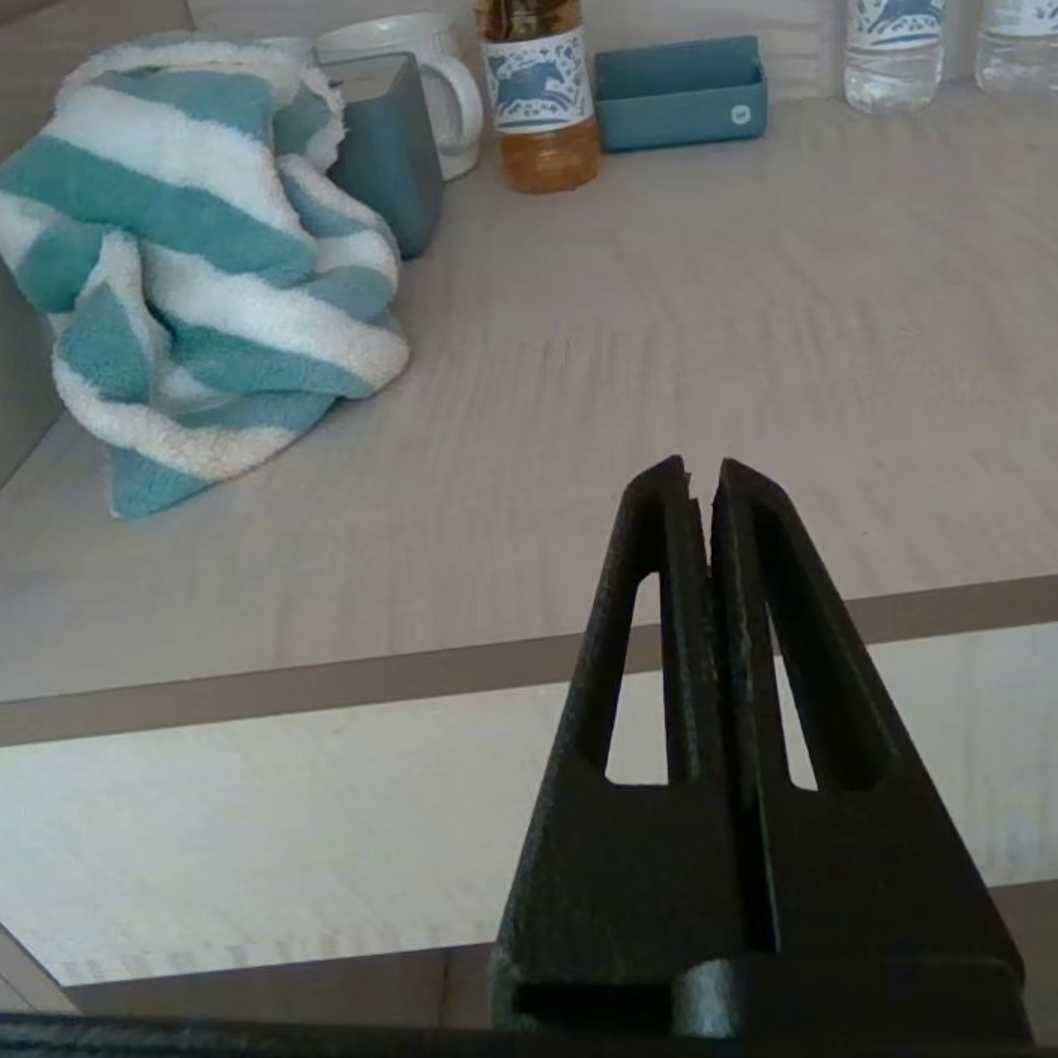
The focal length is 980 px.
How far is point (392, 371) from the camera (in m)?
0.43
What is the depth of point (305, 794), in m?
0.33
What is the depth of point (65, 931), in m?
0.37
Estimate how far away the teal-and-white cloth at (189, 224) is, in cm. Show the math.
Physical size ≈ 18.5 cm
Edges: (114, 49), (285, 446)
Size in the image = √((285 − 114)² + (446 − 49)²) = 432 px
Depth = focal length × physical size ÷ size in the image = 980 × 18.5 ÷ 432 = 42.0 cm
